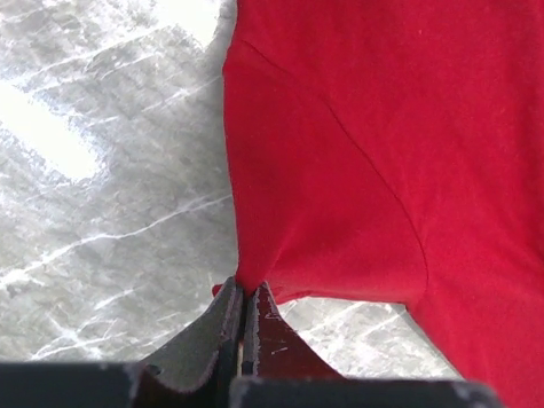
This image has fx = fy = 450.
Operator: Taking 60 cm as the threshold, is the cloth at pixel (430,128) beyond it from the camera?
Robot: no
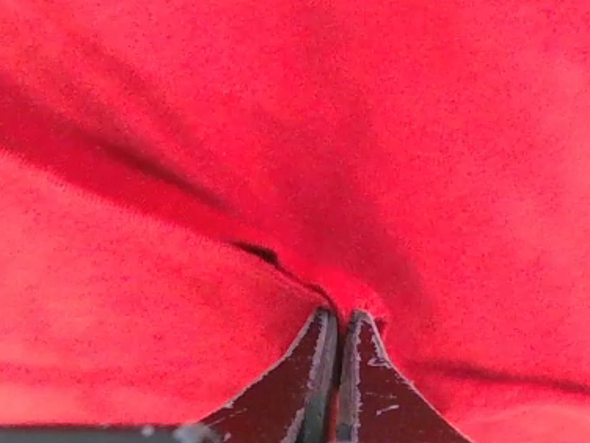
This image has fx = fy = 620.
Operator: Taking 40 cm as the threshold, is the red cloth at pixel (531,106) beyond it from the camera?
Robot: no
